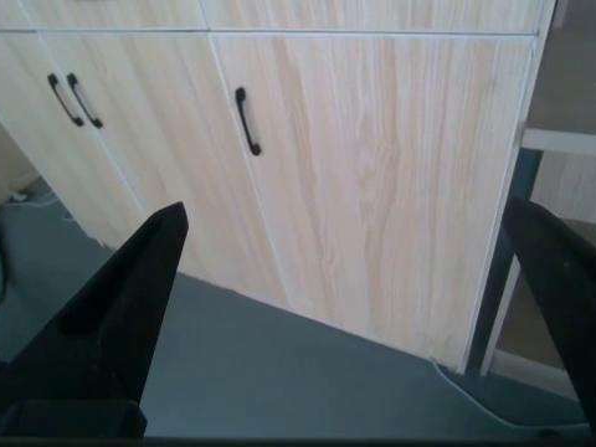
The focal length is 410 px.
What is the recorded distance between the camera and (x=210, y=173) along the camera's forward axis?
79.8cm

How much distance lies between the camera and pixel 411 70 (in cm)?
49.3

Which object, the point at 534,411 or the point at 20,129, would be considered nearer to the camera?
the point at 534,411

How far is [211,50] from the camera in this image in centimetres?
60.3

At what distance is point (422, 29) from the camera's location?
0.457 m

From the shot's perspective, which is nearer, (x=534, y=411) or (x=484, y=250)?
(x=484, y=250)

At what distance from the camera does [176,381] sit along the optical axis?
39.92 inches

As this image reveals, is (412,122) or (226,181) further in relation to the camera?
(226,181)

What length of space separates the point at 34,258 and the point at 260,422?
0.989 metres

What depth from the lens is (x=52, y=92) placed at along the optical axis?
86.2 centimetres

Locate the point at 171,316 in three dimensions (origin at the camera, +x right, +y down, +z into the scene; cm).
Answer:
(-34.9, 25.8, 113.9)

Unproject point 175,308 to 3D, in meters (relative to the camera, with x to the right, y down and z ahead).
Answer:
(-0.343, 0.240, 1.155)

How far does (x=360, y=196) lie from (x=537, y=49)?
0.315 m

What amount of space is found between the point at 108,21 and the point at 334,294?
2.141 ft

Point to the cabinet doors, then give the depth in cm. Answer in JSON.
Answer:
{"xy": [380, 162], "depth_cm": 60.0}

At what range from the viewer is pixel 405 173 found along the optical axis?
596 mm

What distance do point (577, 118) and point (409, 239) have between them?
0.292m

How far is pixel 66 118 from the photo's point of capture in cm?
90.3
